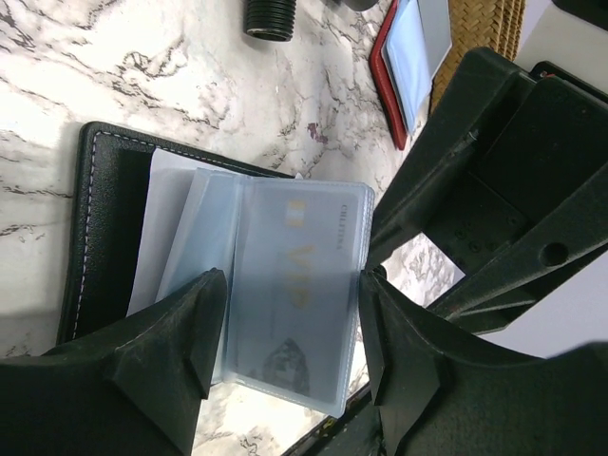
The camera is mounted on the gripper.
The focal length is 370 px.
<question>I want to know how far pixel (124, 270) is from the camera. Answer in inches.</question>
<answer>4.8 inches</answer>
<question>I want to know how far pixel (167, 242) is from the camera. Answer in inches.</question>
<answer>5.2 inches</answer>
<question>I want to know how far pixel (357, 203) is from the camera. Answer in inches.</question>
<answer>5.7 inches</answer>
